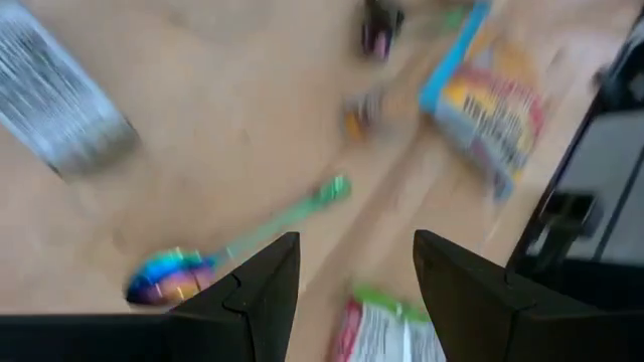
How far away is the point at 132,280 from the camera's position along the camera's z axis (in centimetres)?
20.3

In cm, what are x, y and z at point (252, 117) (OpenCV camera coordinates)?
(-5.2, -4.8, 23.5)

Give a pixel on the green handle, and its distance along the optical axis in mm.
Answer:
[233,249], 230 mm

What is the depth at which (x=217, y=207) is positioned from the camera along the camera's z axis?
0.739 feet

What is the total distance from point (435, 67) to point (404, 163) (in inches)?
3.86

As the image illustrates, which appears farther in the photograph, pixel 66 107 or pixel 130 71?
pixel 130 71

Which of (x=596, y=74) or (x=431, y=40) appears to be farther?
(x=596, y=74)

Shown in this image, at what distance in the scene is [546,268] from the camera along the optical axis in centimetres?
35.2

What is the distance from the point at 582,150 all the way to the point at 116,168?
1.644ft

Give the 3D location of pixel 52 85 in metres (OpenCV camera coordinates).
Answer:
(-0.128, -0.046, 0.152)

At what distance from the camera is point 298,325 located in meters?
0.252

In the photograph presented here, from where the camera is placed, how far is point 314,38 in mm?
254

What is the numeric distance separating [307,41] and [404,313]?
230 mm

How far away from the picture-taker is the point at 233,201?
23.0 centimetres

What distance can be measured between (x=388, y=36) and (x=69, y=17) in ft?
0.724

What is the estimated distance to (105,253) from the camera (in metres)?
0.197

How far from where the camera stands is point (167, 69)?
210mm

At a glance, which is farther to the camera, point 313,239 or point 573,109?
point 573,109
